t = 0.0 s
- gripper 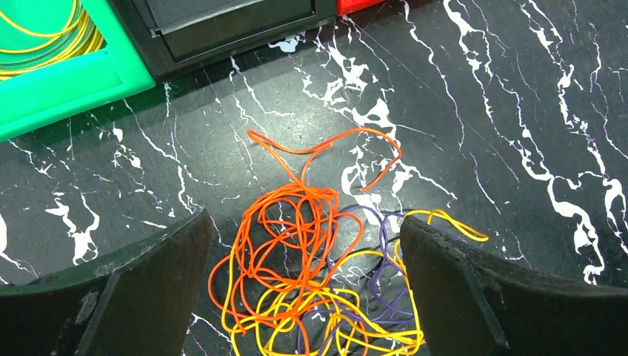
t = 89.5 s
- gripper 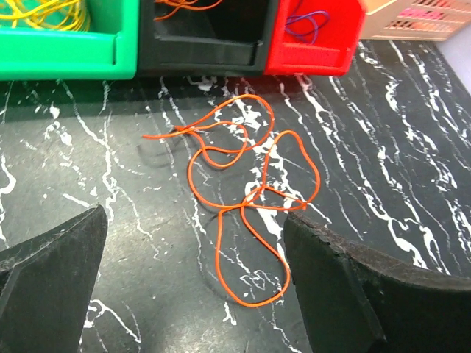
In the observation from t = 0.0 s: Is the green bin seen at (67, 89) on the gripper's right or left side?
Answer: Hmm, left.
